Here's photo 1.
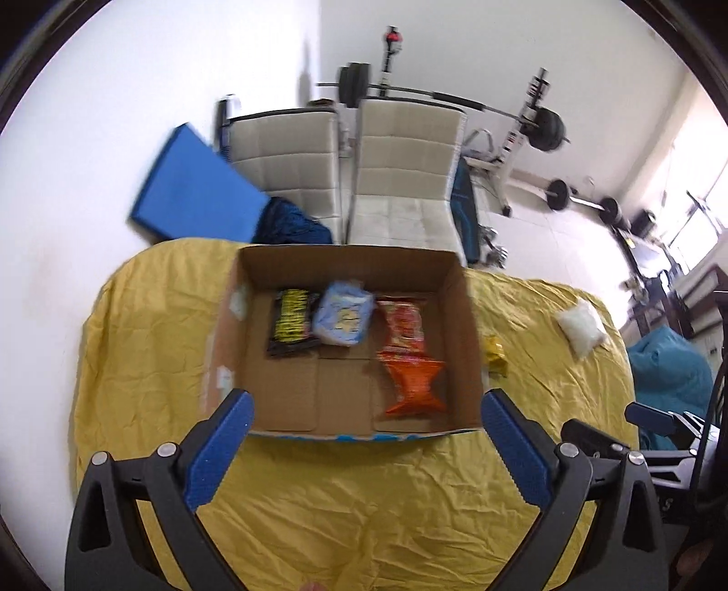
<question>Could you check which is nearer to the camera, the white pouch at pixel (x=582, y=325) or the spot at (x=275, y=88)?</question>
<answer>The white pouch at pixel (x=582, y=325) is in front.</answer>
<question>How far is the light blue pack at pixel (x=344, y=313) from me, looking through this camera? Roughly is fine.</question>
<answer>About 0.40 m.</answer>
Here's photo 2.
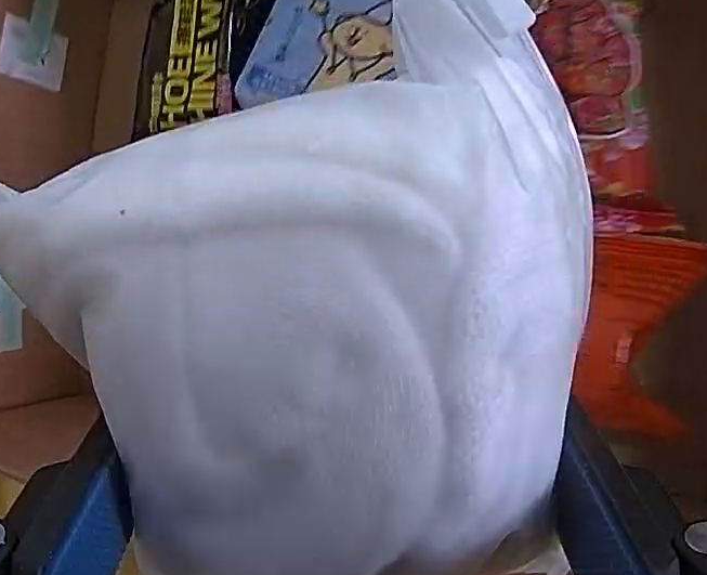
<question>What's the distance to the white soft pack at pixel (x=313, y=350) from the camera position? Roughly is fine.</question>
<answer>The white soft pack at pixel (x=313, y=350) sits about 0.08 m away.</answer>
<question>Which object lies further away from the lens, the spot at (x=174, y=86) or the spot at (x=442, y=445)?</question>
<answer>The spot at (x=174, y=86) sits farther back.</answer>
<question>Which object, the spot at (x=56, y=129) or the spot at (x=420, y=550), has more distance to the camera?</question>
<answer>the spot at (x=56, y=129)</answer>
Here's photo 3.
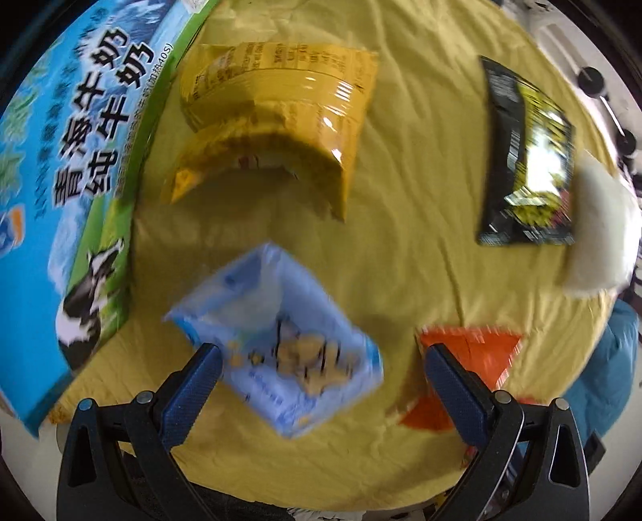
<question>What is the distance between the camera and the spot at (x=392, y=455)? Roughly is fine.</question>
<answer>0.19 m.</answer>
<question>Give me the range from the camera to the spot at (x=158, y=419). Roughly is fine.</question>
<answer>Roughly 0.06 m from the viewpoint.</answer>
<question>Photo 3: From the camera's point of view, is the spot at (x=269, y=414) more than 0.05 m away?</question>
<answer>Yes</answer>
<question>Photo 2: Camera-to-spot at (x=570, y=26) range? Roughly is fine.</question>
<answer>0.22 m, roughly.</answer>
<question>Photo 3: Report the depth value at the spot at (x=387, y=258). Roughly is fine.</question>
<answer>Its depth is about 0.14 m.</answer>
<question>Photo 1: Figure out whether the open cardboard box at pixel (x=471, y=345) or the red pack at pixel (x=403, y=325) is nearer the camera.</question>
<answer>The closer one is the open cardboard box.</answer>
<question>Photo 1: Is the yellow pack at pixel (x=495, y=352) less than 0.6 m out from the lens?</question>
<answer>Yes</answer>
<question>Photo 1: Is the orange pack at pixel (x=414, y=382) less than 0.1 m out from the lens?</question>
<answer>No</answer>
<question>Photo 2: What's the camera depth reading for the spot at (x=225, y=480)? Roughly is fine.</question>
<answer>About 0.09 m from the camera.</answer>
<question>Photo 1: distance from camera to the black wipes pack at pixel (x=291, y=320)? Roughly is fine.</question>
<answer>The black wipes pack at pixel (x=291, y=320) sits about 0.40 m away.</answer>
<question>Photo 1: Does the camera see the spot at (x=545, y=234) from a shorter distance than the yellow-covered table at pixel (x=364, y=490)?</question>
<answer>No</answer>
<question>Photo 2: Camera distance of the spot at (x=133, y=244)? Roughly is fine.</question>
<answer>Roughly 0.09 m.</answer>
